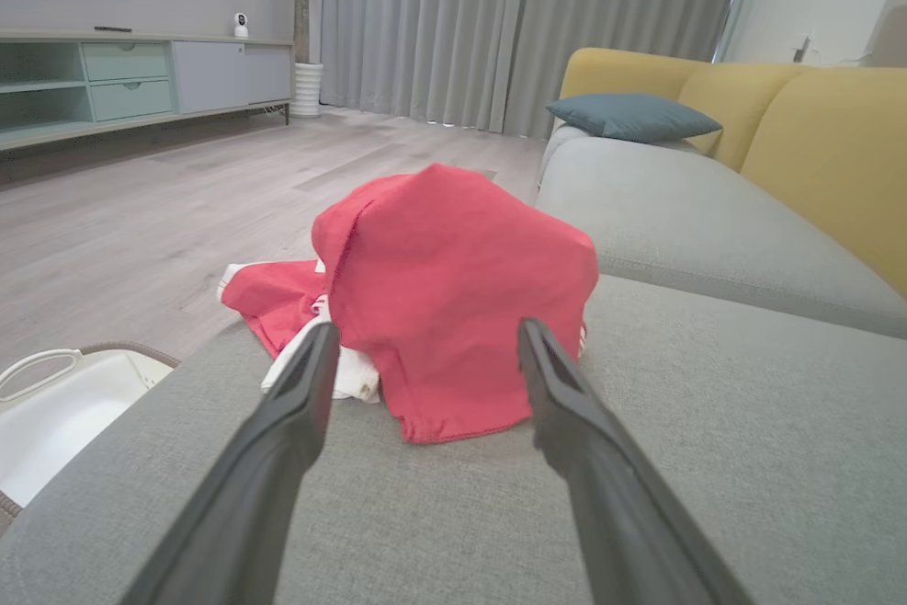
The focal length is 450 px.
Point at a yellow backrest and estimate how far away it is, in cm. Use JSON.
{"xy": [880, 153], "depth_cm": 81.8}
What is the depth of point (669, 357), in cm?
35.1
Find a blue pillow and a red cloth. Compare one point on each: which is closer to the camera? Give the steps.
Blue pillow: pixel (640, 118), depth ~ 157.3 cm
Red cloth: pixel (451, 263), depth ~ 26.1 cm
Compare the depths: 26.1 < 157.3
Closer to the camera: red cloth
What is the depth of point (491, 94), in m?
3.548
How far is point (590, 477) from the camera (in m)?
0.069
